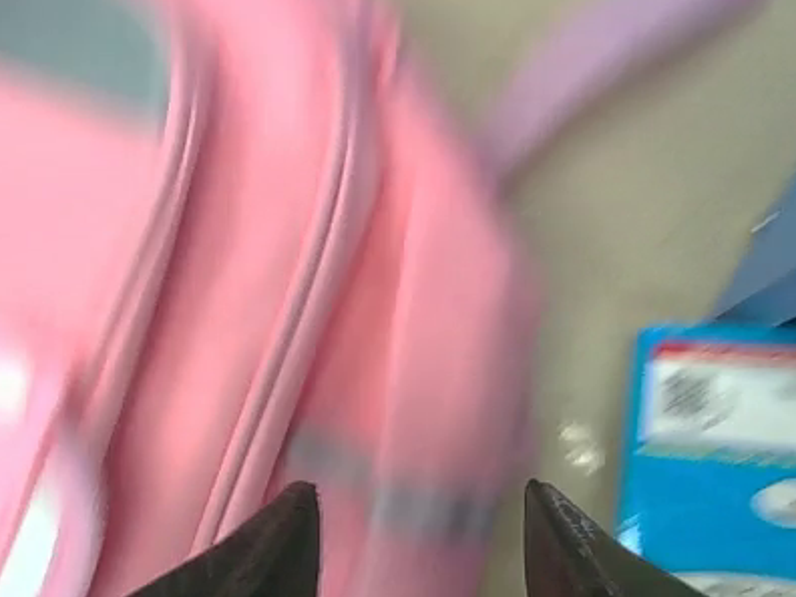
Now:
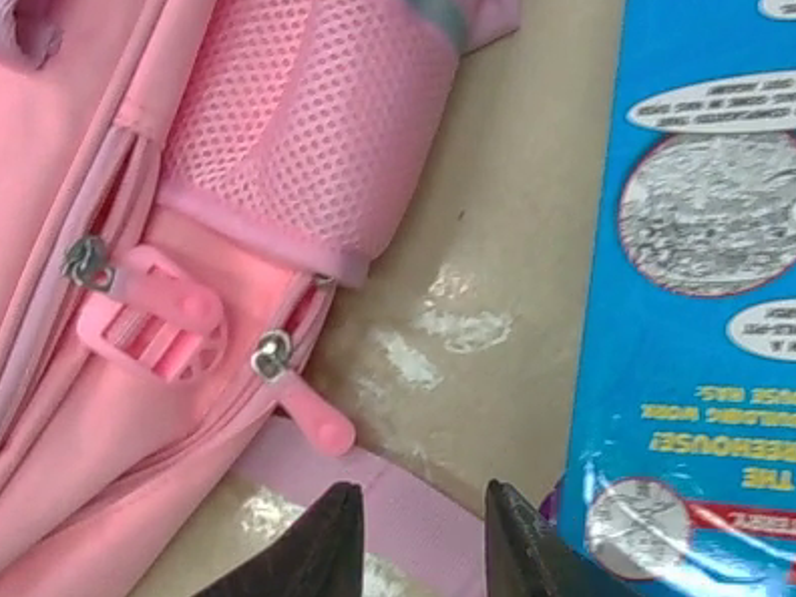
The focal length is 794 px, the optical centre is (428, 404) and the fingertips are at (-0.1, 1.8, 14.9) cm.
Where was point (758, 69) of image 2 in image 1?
[755, 570]
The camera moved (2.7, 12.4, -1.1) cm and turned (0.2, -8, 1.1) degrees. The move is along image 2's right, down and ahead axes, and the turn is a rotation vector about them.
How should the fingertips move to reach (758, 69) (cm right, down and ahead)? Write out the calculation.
Match in image 1: (755, 570)
Lens distortion: small
Without the rotation = (755, 570) rotated by (-0.2, 8, -1.1) degrees = (897, 577)
Shift in y = 577 - 69 = 508 px
Pixels from centre = 577 - 404 = 173 px
Depth = (focal length × move down - pixels from centre × move ahead) / shift = (794 × 12.4 - 173 × (-1.1)) / 508 = (9845.6 - (-190.3)) / 508 = 10035.9 / 508 = 19.8 cm
Right of the camera = (x - centre x) × depth / focal length = (758 - 428) × 19.8 / 794 = 8.2 cm
Down from the camera = (y - centre y) × depth / focal length = (69 - 404) × 19.8 / 794 = -8.4 cm
From the fingertips = (right, down, depth) - fingertips = (8.2, -8.4, 19.8) - (-0.1, 1.8, 14.9) = (8.3, -10.2, 4.9) cm
Between the fingers? no
